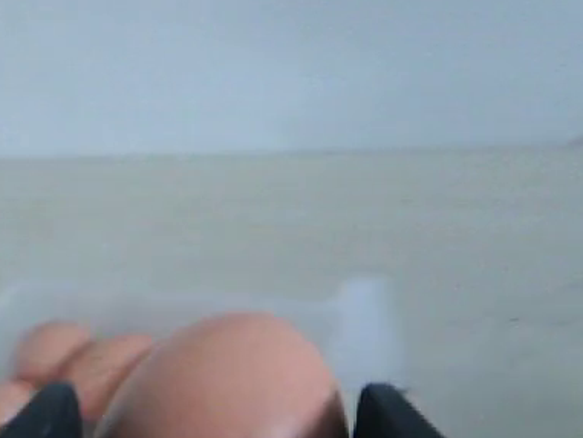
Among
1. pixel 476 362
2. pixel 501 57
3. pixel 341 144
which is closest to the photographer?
pixel 476 362

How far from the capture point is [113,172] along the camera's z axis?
663 mm

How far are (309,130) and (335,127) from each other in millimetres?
22

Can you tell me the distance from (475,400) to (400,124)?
0.237m

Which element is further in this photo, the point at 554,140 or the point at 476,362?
the point at 554,140

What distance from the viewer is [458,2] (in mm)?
473

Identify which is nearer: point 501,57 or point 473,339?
point 473,339

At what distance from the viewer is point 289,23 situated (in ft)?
1.745

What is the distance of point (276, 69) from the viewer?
22.18 inches

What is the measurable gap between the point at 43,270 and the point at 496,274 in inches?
13.27

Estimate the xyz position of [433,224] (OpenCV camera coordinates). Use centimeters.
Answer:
(8.7, 0.3, 47.7)

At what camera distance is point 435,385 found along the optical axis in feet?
1.266

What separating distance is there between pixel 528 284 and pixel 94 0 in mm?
391

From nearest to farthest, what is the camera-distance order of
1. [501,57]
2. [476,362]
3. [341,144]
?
[476,362]
[501,57]
[341,144]

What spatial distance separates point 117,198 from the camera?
0.625 m

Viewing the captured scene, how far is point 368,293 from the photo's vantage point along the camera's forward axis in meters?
0.448

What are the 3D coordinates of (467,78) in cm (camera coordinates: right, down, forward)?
(11.3, -9.0, 50.5)

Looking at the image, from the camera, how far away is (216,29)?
1.840 feet

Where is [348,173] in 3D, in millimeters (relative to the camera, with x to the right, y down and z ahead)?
(40, -32, 545)

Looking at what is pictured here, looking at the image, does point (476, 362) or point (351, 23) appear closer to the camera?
point (476, 362)

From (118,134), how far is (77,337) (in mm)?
298

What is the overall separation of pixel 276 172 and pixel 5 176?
1.017 feet

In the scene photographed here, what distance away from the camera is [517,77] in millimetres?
490
